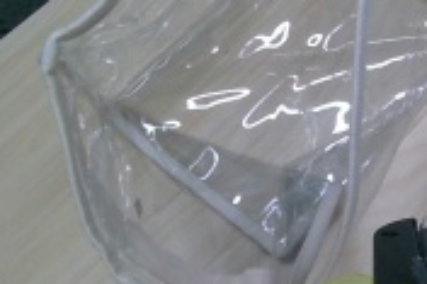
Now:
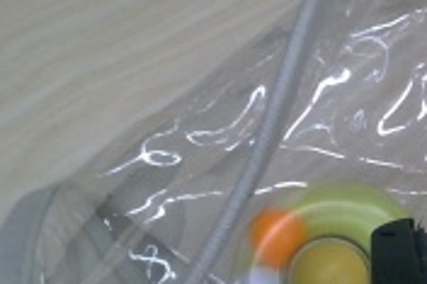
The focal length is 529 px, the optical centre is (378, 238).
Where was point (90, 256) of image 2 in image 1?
[119, 142]
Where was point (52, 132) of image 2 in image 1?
[90, 78]
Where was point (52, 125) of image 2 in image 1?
[90, 74]
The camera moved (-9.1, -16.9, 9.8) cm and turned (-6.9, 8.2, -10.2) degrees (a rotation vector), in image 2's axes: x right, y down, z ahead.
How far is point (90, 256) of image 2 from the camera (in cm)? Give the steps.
Same point in image 1: (119, 142)
Lens distortion: small
Corrected for the turn = (119, 142) rotated by (6.9, -8.2, 10.2) degrees = (36, 5)
Shift in y = 5 - 256 = -251 px
Pixels from centre = 5 - 238 = -233 px
Depth = (focal length × move down - pixels from centre × move ahead) / shift = (529 × (-16.9) - (-233) × 9.8) / (-251) = (-8940.1 - (-2283.4)) / (-251) = -6656.7 / (-251) = 26.5 cm
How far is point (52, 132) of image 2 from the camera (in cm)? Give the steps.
Same point in image 1: (90, 78)
Lens distortion: small
Corrected for the turn = (90, 78) rotated by (6.9, -8.2, 10.2) degrees = (9, -78)
Shift in y = -78 - 132 = -210 px
Pixels from centre = -78 - 238 = -316 px
Depth = (focal length × move down - pixels from centre × move ahead) / shift = (529 × (-16.9) - (-316) × 9.8) / (-210) = (-8940.1 - (-3096.8)) / (-210) = -5843.3 / (-210) = 27.8 cm
